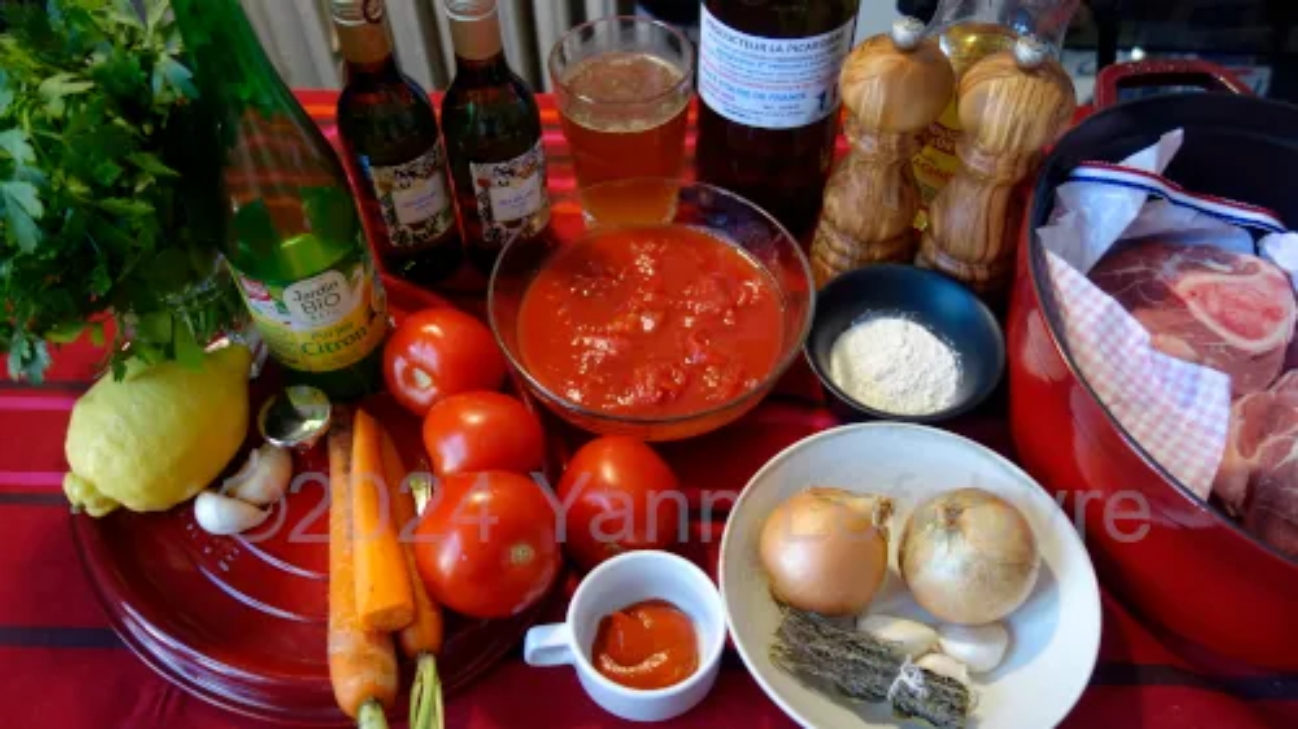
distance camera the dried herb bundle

The depth is 72.6 centimetres.

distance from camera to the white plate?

80.9 centimetres from the camera.

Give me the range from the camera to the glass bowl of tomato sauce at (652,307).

The glass bowl of tomato sauce at (652,307) sits about 88.1 centimetres away.

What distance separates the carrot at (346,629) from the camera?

Somewhere near 74.4 centimetres.

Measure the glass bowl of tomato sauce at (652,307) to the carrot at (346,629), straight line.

26.2 centimetres or so.

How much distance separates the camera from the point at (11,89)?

The depth is 71.2 centimetres.

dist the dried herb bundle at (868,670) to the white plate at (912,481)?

My estimate is 12.4 centimetres.

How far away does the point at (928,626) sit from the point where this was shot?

The camera is 75.6 centimetres from the point at (928,626).

